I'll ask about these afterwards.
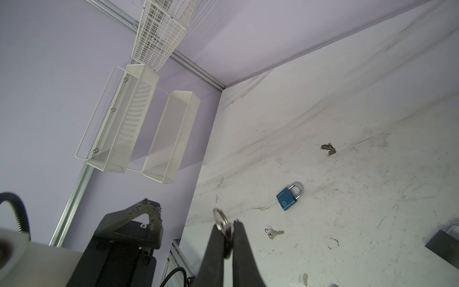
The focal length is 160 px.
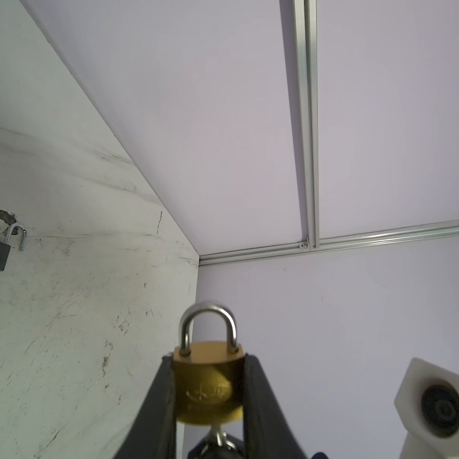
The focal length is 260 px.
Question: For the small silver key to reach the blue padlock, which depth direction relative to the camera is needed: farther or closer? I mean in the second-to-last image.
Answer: farther

